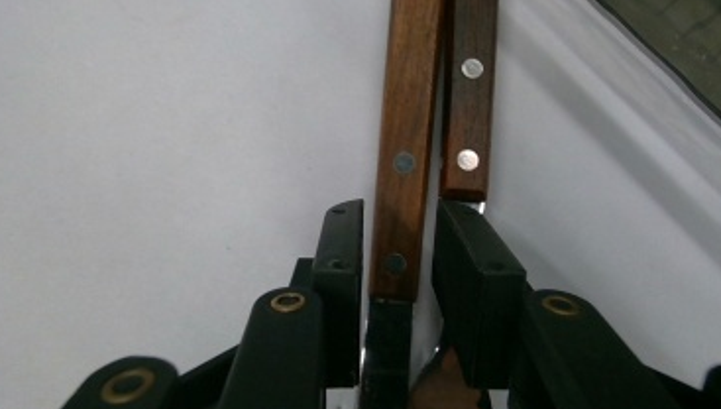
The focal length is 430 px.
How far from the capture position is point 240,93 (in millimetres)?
131

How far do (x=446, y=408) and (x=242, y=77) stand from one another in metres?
0.107

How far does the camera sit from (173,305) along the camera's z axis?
123mm

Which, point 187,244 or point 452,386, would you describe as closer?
point 452,386

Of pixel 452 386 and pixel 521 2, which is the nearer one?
pixel 452 386

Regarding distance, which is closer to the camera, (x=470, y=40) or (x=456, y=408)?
(x=456, y=408)

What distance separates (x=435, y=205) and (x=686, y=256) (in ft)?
0.237

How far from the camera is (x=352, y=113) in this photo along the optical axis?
12.8 cm

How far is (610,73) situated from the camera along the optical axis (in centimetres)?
12.8

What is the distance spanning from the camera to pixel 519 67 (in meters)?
0.129

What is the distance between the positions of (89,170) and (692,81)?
7.10 inches

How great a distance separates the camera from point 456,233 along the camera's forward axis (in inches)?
3.30

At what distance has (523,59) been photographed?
129mm

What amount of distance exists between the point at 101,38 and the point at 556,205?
15.1 cm

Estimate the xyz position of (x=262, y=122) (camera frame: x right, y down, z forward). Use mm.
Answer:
(-30, -25, 129)

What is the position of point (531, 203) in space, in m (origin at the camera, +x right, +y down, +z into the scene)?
(0.050, 0.000, 0.124)

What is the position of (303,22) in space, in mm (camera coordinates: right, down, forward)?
(-18, -57, 133)

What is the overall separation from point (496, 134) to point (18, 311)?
0.150 m

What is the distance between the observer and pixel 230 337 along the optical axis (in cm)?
12.1

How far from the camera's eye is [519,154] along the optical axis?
0.126 m

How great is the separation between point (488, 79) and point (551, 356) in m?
0.084
